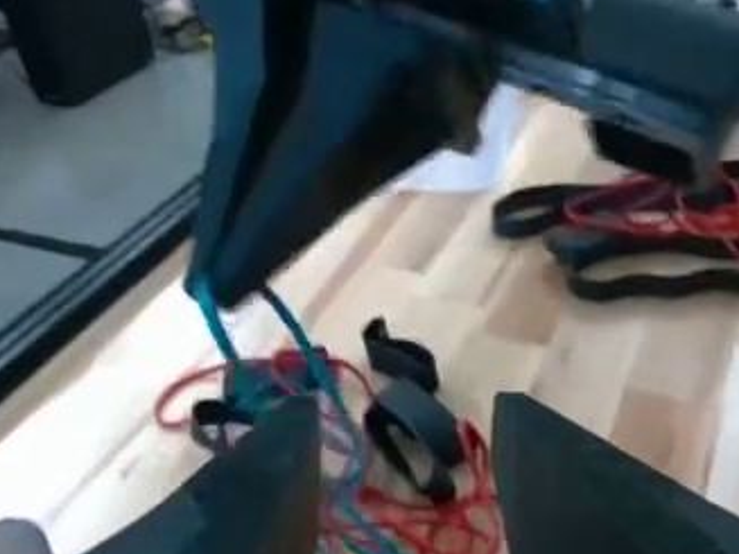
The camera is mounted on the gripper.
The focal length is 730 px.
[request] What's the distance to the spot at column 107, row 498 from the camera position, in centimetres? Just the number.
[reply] 34.3
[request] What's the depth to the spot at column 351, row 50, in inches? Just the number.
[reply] 6.1
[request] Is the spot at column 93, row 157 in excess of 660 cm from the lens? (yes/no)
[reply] no
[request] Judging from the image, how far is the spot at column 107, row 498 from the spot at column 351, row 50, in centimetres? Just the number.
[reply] 27.1
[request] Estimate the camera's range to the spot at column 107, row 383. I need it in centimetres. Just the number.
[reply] 41.3
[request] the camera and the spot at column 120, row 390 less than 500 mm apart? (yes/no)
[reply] yes
